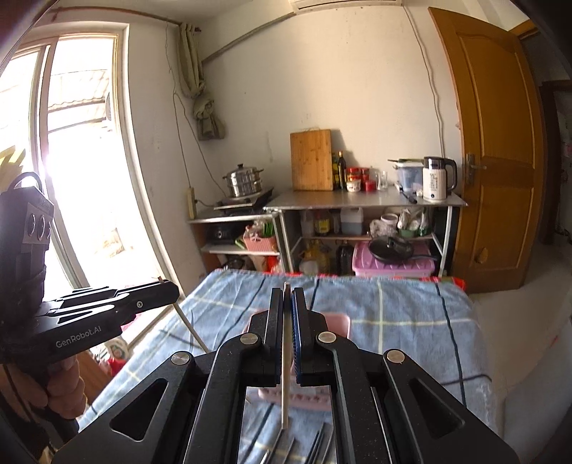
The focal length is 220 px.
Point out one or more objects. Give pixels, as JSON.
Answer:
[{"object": "window", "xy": [72, 161]}]

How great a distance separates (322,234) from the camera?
162.3 centimetres

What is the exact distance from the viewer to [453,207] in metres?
1.00

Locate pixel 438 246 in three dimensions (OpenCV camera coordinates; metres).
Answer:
(0.979, 0.043, 1.148)

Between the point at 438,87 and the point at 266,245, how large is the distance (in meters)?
1.69

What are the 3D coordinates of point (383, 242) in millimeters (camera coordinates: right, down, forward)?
(630, 20, 1307)

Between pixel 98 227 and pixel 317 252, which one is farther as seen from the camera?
pixel 98 227

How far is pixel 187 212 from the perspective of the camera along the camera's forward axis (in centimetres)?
154.6

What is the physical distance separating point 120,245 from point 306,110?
3964mm

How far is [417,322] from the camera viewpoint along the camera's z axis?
389mm

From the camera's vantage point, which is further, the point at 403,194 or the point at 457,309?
the point at 403,194

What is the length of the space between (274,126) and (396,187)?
3.308 ft

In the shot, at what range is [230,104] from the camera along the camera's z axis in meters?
1.55

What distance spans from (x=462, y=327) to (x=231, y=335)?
521 mm

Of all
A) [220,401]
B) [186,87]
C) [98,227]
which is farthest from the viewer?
[98,227]

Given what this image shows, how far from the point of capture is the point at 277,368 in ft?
0.22

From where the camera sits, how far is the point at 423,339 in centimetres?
34.5

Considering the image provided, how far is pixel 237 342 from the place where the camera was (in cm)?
7.5
